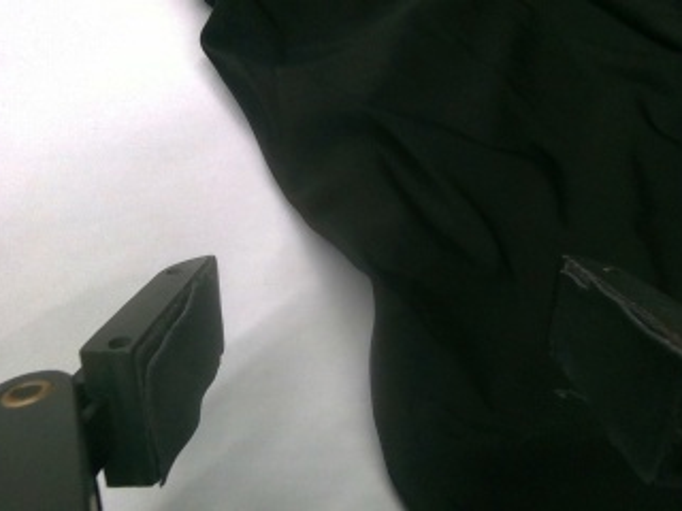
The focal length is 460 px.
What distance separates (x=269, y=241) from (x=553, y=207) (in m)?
0.100

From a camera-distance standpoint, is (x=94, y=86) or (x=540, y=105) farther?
(x=540, y=105)

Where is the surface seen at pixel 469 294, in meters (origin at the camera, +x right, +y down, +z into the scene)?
(0.039, 0.012, 0.141)

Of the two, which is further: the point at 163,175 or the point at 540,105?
the point at 540,105

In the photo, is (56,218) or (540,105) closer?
(56,218)

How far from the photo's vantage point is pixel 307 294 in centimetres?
13.7

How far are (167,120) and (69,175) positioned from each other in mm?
36

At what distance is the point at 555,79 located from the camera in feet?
0.644

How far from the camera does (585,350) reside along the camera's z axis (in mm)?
85

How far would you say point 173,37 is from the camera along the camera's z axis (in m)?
0.176

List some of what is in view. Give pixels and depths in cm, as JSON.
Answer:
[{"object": "black shorts", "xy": [527, 160], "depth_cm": 17.1}]

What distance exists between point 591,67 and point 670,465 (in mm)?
189

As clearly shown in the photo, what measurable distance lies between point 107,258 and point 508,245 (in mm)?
124

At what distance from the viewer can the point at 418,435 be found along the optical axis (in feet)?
0.400

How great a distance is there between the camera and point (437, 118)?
0.572 ft

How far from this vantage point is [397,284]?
13.9 centimetres

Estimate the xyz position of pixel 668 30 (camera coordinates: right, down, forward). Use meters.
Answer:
(0.152, -0.105, 0.214)

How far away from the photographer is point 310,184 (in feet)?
0.497
